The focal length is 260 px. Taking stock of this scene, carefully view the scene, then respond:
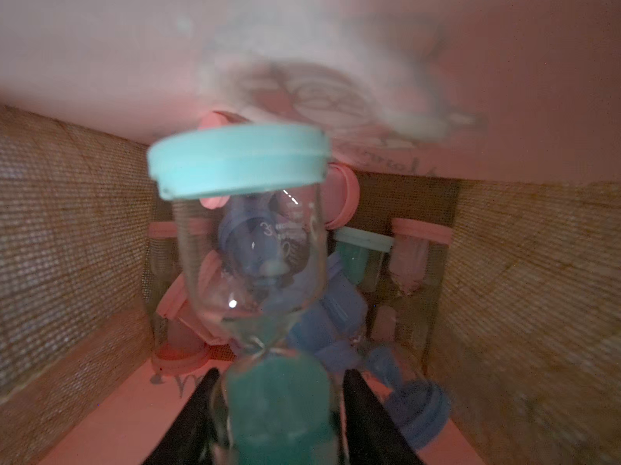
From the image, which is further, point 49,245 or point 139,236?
point 139,236

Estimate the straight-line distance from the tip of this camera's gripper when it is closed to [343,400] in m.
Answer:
0.02

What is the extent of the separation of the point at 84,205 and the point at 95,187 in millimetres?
11

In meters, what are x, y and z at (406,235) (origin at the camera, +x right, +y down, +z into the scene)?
(0.065, 0.002, 0.185)

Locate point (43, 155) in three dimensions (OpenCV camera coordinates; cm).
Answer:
(-10.8, -2.9, 9.7)

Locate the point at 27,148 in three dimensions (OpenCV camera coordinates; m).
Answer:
(-0.107, -0.030, 0.090)

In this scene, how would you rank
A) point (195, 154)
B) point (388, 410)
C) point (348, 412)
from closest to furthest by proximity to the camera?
point (195, 154) → point (348, 412) → point (388, 410)

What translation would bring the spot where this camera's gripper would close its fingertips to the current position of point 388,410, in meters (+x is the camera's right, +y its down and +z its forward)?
(0.050, 0.043, 0.056)

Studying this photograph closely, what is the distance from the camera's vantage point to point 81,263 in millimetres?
116

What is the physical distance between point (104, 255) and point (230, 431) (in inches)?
4.55

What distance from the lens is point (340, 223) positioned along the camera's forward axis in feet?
0.58

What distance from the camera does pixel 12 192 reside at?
0.09 meters

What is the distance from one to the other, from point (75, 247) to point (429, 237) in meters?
0.20

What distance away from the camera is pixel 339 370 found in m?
0.13

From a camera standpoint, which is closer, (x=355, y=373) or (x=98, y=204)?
(x=355, y=373)

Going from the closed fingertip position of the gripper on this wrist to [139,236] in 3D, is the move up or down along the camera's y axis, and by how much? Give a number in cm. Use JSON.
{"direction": "up", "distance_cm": 4.8}

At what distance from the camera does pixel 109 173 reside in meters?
0.13

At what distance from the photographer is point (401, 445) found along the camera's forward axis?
0.06m

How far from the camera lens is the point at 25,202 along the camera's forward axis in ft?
0.29

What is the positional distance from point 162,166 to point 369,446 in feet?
0.27

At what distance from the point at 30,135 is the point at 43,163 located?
1.0 cm

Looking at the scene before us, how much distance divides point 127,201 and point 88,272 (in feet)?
0.14

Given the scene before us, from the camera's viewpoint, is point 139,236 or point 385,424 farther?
point 139,236

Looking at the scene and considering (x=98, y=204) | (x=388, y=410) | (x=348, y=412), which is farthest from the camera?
(x=388, y=410)

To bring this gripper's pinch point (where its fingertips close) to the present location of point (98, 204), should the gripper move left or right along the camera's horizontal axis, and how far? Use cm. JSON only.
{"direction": "left", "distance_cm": 10.2}

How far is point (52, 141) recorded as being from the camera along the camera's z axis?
0.331 feet

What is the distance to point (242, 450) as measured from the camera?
0.06m
